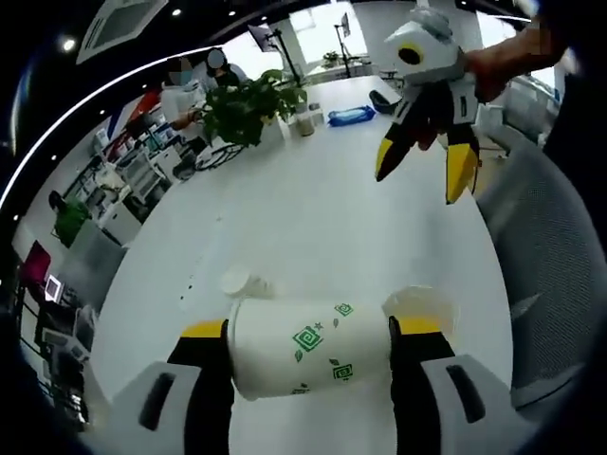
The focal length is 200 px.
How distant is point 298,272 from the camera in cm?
33.2

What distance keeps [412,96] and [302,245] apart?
299 mm

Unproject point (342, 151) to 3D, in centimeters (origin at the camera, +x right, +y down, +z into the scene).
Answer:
(9.9, -21.6, 54.4)

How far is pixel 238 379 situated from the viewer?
0.08 meters

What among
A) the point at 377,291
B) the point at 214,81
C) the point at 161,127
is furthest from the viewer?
the point at 161,127

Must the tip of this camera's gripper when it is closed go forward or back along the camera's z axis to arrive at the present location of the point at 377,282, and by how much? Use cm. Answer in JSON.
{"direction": "forward", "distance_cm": 15.4}

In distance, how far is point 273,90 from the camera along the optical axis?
1.771ft

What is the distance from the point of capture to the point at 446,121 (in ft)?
0.54

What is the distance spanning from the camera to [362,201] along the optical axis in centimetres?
39.2

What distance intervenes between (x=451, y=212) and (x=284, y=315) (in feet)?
1.18

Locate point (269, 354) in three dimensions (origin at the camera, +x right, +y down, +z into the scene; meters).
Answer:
(-0.018, 0.061, 0.079)

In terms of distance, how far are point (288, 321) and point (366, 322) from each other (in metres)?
0.04

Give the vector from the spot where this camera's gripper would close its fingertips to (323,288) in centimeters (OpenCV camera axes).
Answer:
(2.6, 4.6, 17.6)

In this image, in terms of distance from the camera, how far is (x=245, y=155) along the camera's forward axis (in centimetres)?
74.8

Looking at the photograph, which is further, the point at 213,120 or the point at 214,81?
the point at 214,81

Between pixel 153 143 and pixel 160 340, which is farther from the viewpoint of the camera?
pixel 153 143

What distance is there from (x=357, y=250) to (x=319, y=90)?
1.43 meters

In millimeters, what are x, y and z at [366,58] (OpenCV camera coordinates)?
(899, -2605, 2187)

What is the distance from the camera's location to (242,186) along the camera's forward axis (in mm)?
586

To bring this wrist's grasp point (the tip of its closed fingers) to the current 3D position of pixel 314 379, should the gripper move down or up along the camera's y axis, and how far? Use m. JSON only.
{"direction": "down", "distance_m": 0.027}

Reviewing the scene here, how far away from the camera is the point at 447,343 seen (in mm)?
64

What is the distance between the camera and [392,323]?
0.10 m

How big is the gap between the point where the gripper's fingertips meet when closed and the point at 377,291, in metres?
0.18

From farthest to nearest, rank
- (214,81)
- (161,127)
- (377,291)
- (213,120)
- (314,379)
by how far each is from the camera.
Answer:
1. (161,127)
2. (214,81)
3. (213,120)
4. (377,291)
5. (314,379)

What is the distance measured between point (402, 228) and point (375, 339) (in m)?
0.27

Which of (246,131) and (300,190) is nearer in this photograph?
(300,190)

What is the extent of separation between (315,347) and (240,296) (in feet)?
0.62
